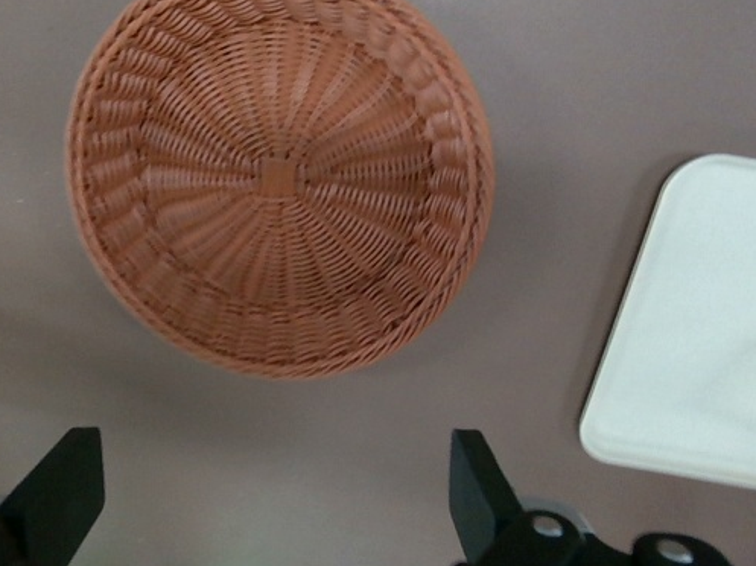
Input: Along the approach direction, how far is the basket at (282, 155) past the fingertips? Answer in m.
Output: 0.283 m or so.
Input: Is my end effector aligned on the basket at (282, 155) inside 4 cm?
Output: no
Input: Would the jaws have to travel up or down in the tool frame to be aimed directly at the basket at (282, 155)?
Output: It's up in the gripper's frame.
